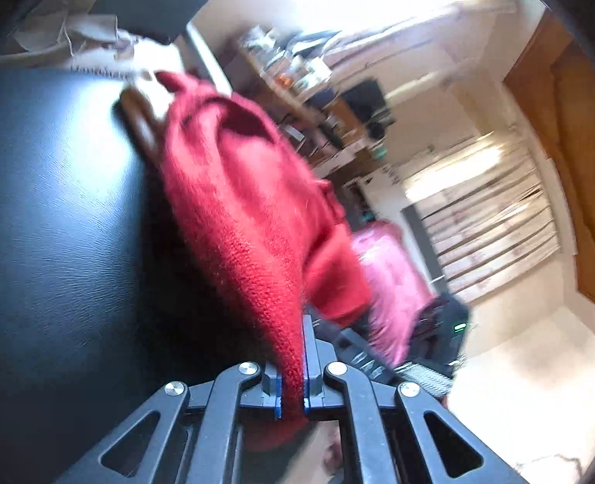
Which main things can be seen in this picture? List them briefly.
Gripper, red cloth, black surface, pink item, cluttered table
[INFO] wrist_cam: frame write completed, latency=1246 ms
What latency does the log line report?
1246 ms
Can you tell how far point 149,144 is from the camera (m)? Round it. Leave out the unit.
0.2
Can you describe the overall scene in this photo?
A dark gripper holds a fuzzy red cloth beside a smooth black surface in an indoor room. The view is tilted, with a cluttered table, something pink and a window-like area with pale slatted or pleated coverings in the background.
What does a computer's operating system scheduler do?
It decides which process or thread gets to run on the processor and when.
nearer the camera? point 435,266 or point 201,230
point 201,230
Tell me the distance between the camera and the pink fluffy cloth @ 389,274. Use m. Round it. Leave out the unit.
1.2
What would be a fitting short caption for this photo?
Gripper holding a red cloth
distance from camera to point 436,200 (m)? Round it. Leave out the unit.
2.5
